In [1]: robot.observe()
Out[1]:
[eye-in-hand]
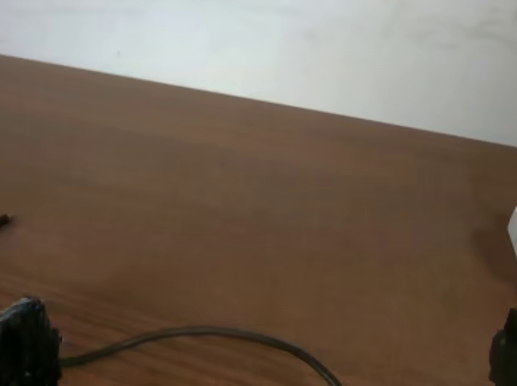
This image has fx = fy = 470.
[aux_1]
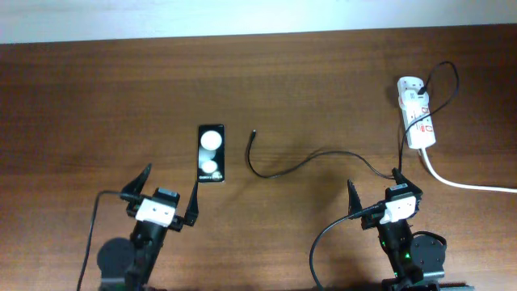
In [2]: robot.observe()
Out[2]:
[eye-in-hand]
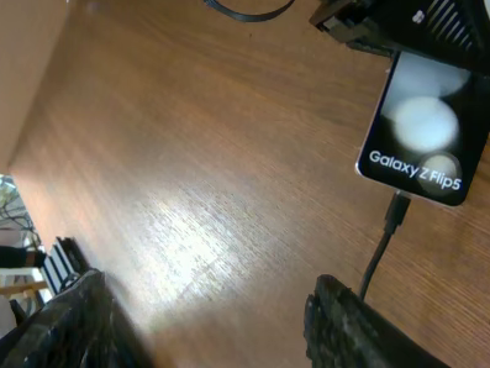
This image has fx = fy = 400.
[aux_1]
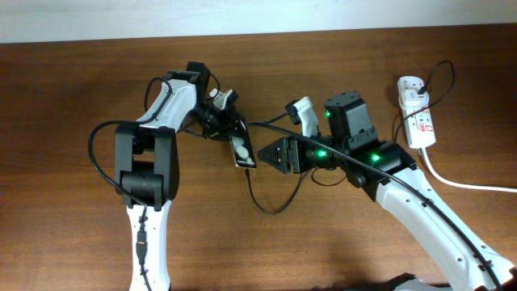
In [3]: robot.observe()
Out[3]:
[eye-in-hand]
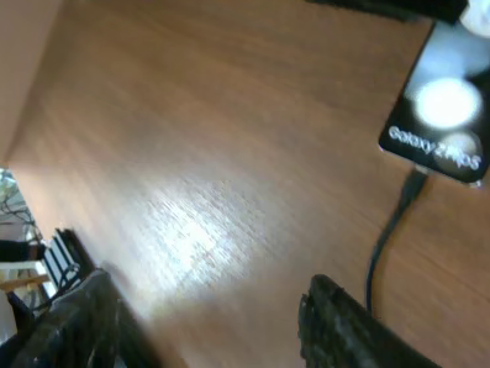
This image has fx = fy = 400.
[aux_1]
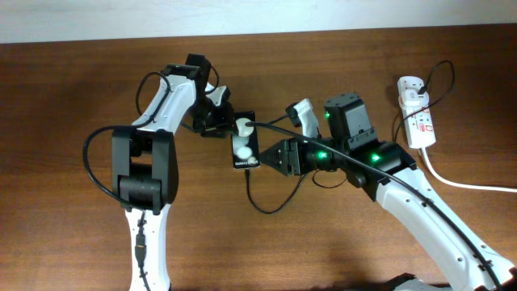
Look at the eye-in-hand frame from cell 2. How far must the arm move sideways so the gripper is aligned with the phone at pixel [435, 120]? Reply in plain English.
Centering the tool tip on the phone at pixel [435, 120] calls for a sideways translation of 0.126 m right.
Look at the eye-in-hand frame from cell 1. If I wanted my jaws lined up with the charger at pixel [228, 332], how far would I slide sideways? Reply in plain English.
The arm's lateral step to align the jaws with the charger at pixel [228, 332] is 0.034 m left.
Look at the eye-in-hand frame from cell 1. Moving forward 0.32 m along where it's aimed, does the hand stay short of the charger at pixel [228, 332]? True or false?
false
